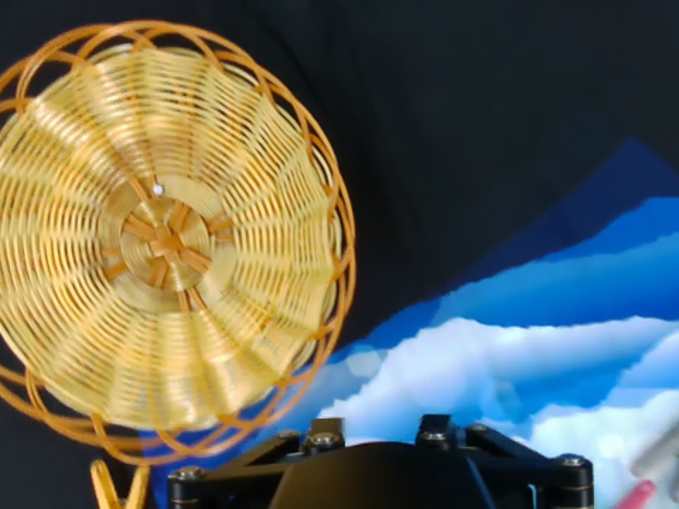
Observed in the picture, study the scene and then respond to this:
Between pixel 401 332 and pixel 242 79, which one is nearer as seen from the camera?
pixel 242 79

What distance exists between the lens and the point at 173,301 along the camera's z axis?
1.212 ft

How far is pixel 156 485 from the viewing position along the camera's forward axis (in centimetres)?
38.4

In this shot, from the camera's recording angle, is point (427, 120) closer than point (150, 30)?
No

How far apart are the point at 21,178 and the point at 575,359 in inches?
12.67

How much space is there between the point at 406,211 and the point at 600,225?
109mm

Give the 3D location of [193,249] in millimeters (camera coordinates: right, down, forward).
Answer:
(-82, -3, 367)

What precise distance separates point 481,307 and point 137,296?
19.5 centimetres

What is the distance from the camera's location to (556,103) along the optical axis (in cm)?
35.2

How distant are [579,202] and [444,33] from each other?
0.398 ft

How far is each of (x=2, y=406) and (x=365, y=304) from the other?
22.4 cm

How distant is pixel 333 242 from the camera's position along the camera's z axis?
337 millimetres

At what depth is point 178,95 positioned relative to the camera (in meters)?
0.355

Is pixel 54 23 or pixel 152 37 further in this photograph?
pixel 54 23

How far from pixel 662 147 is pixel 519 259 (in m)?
0.100

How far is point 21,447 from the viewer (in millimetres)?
393

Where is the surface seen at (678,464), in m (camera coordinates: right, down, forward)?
(0.191, 0.119, 0.348)

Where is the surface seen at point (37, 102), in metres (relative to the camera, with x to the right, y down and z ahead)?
(-0.158, -0.080, 0.349)

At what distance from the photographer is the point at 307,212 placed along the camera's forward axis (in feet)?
1.132

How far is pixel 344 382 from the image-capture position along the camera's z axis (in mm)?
371

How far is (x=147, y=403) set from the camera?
35.8cm
